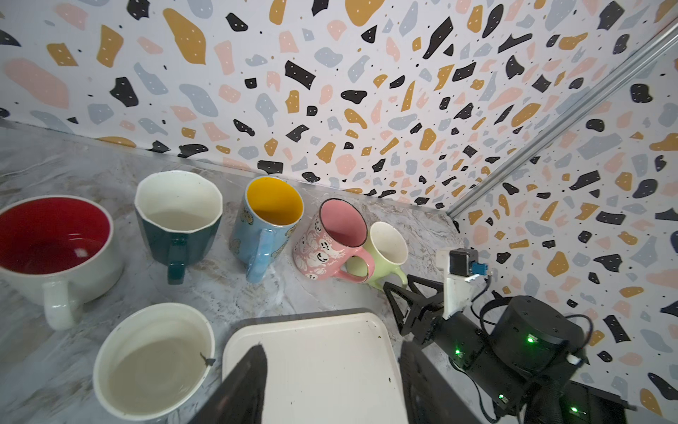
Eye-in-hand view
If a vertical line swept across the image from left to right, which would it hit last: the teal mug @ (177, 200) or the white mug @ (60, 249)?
The teal mug
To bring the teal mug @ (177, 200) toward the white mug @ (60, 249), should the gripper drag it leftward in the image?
Yes
